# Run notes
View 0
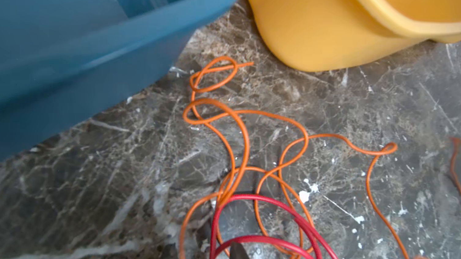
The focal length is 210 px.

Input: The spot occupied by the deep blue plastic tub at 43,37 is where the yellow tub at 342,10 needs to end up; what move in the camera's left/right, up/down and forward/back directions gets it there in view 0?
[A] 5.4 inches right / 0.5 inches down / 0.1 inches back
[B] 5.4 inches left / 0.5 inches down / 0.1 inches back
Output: [B]
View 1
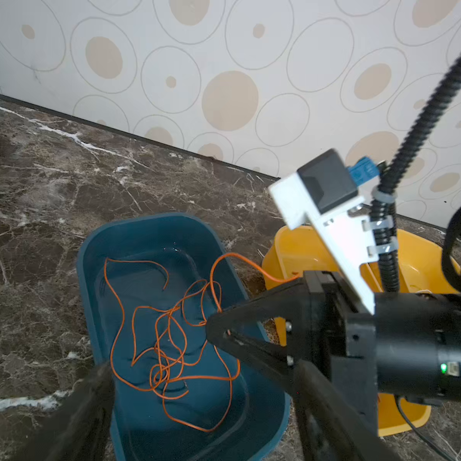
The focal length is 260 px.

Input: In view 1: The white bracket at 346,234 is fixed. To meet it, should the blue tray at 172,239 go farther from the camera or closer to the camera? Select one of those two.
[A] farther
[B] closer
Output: [B]
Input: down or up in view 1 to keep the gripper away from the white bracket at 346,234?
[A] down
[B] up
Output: [A]
